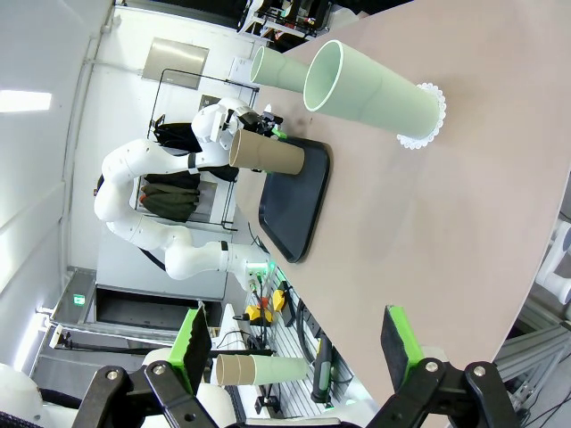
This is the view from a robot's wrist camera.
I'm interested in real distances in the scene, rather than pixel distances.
the spot at pixel (206, 102)–the spot at pixel (95, 142) distance	1.68 meters
the spot at pixel (61, 21)–the spot at pixel (74, 93) distance	1.21 meters
the spot at pixel (223, 144)–the spot at pixel (334, 366) distance	0.65 meters
the spot at pixel (334, 366) distance from viewpoint	0.75 meters
the spot at pixel (168, 97) distance from lens	4.05 meters
the spot at pixel (74, 93) range from camera	3.27 meters
farther of the spot at pixel (206, 102) and the spot at pixel (61, 21)	the spot at pixel (206, 102)
closer: the spot at pixel (95, 142) or the spot at pixel (223, 144)	the spot at pixel (223, 144)
